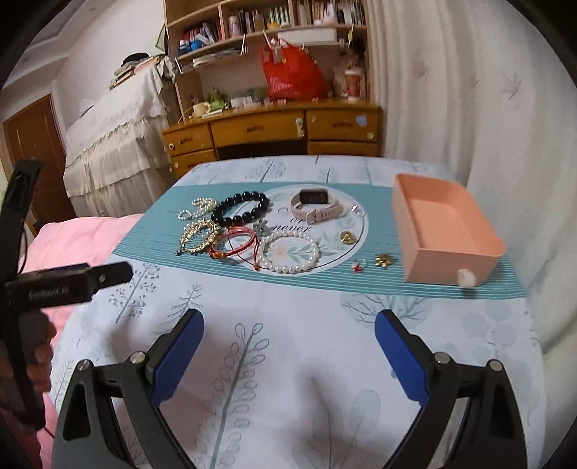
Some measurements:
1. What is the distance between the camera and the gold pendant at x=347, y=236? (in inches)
About 10.6 in.
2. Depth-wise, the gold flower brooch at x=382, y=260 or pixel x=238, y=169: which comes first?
The gold flower brooch at x=382, y=260.
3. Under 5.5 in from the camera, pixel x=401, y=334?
Yes.
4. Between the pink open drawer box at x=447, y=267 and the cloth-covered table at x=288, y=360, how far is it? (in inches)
About 7.1 in.
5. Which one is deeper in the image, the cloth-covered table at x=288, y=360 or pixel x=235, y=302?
Pixel x=235, y=302.
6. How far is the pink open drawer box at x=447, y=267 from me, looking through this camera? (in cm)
About 18.3 cm.
